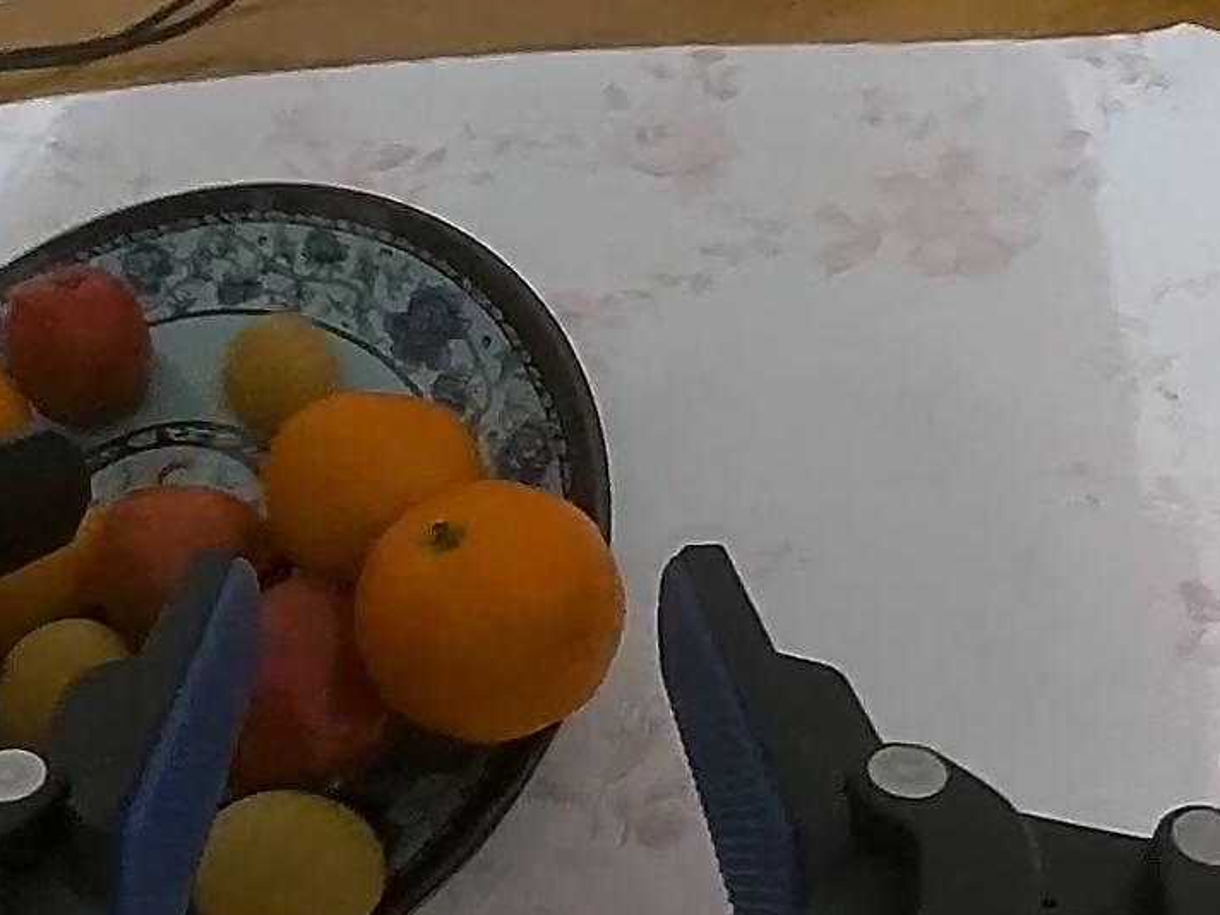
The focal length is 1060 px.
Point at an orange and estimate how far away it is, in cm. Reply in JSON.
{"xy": [485, 622], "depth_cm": 12.3}
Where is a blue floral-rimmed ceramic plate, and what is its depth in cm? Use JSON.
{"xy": [410, 299], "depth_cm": 20.8}
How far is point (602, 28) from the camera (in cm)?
28.8
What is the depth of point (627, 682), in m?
0.159
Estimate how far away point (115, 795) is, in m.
0.077
